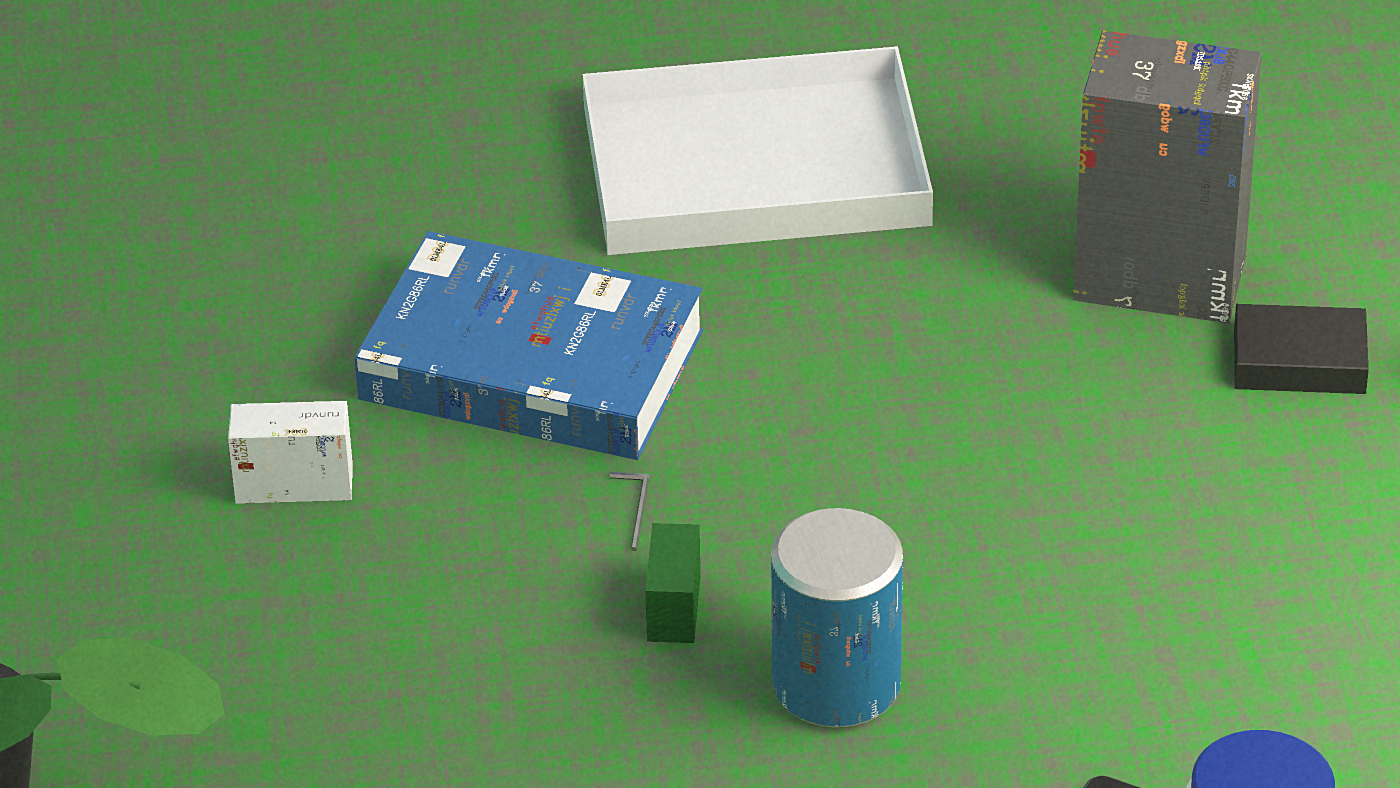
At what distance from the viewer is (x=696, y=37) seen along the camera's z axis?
3195mm

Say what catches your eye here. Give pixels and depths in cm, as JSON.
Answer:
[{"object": "box", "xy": [1165, 175], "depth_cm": 290.4}, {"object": "hex key", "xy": [640, 504], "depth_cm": 285.4}]

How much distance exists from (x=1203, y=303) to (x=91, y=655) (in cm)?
77.5

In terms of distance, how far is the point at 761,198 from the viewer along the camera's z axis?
3.065 metres

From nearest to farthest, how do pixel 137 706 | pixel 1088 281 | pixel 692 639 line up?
pixel 137 706 → pixel 692 639 → pixel 1088 281

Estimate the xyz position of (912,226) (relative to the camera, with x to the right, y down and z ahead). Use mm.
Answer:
(136, -107, 3045)

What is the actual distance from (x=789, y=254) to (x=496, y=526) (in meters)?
0.304

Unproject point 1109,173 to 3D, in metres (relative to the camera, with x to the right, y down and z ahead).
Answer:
(0.251, -0.135, 2.914)

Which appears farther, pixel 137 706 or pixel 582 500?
pixel 582 500

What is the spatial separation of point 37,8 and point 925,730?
897 mm

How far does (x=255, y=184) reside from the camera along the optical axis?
3.089 metres

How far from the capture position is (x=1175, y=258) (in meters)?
2.946

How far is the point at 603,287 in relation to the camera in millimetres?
2954

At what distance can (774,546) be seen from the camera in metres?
2.676

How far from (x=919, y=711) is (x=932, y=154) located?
0.503m

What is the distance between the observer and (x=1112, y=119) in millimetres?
2885

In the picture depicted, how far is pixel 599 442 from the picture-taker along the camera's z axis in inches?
113.73

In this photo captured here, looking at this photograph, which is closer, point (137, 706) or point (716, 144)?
point (137, 706)
